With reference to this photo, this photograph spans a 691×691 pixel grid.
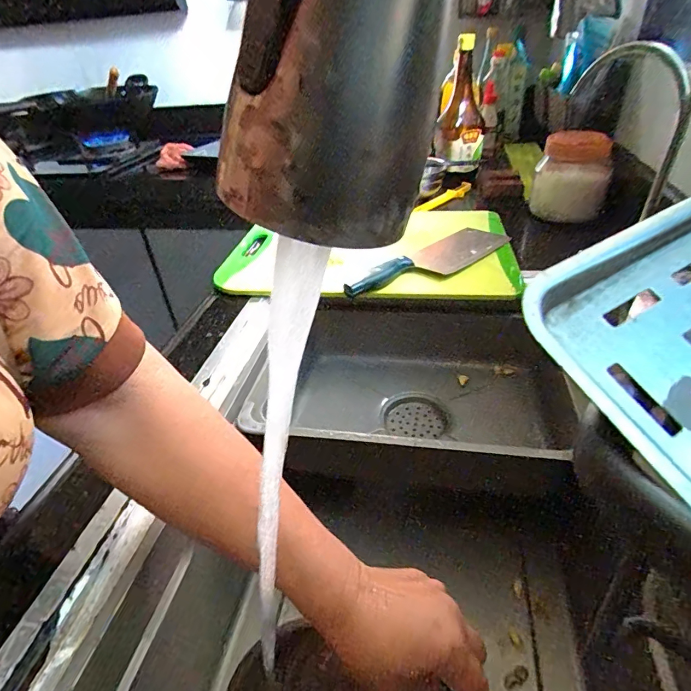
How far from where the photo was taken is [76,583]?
0.290 meters

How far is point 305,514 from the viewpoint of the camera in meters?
0.296

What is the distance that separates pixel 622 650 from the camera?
369mm

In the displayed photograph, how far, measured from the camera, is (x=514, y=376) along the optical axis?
58.2cm

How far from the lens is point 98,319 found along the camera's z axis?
0.778 feet

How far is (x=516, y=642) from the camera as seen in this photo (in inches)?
16.34

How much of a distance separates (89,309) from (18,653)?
211mm

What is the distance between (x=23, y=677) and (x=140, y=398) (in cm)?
17.2

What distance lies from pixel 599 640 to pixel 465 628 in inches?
7.50

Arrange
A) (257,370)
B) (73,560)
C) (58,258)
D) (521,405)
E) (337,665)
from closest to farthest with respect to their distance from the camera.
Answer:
(58,258), (73,560), (337,665), (257,370), (521,405)

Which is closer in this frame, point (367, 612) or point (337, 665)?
point (367, 612)

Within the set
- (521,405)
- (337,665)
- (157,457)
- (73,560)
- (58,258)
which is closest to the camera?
(58,258)

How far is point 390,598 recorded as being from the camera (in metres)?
0.284

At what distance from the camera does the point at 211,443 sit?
27.1 cm

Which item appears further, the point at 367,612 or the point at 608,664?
the point at 608,664

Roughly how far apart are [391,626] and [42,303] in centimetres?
26.9

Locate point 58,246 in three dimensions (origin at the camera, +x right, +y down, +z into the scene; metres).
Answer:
(-0.149, -0.051, 0.225)

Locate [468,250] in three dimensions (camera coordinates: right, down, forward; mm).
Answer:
(178, -138, 631)

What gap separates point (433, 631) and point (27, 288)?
296mm

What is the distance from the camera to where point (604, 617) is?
38.1cm

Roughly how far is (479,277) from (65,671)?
0.545m

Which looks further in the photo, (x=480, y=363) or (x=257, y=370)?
(x=480, y=363)

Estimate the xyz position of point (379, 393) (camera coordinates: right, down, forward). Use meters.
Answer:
(0.047, 0.067, 0.608)
